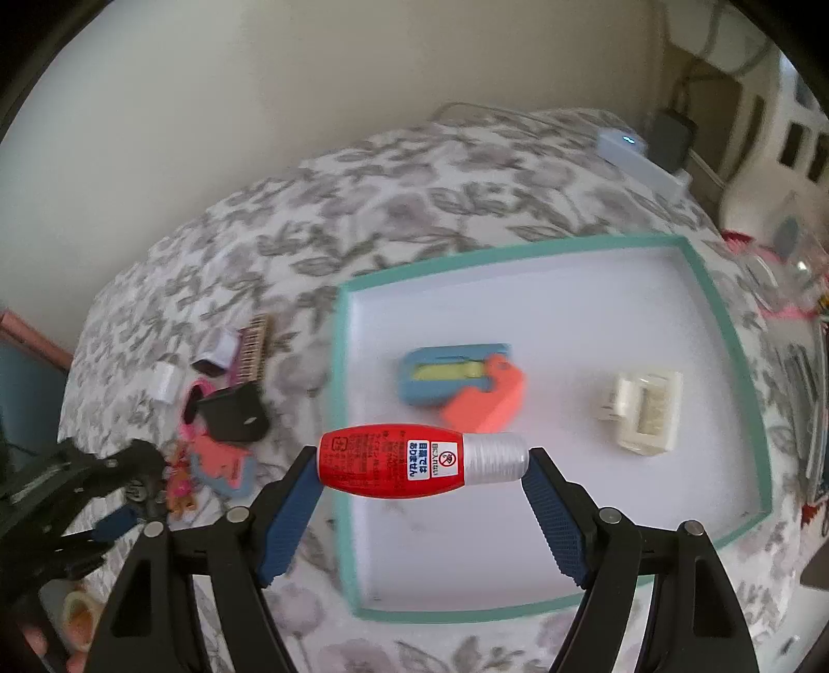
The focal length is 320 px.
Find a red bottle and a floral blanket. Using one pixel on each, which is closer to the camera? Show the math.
Red bottle: at (395, 458), depth: about 10.7 cm
Floral blanket: at (398, 197), depth: about 30.7 cm
Compare the depths: 10.7 < 30.7
Answer: red bottle
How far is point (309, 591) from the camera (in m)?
0.183
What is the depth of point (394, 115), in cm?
38.0
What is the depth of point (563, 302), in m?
0.221
